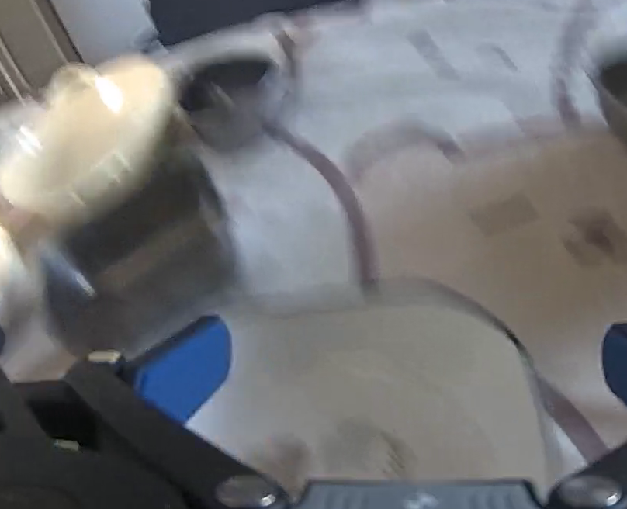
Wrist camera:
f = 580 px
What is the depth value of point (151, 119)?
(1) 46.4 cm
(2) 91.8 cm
1
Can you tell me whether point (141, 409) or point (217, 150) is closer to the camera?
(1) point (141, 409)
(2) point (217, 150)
1
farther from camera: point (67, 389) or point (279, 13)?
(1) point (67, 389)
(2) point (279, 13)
2
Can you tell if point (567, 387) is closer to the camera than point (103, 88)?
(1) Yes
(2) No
1
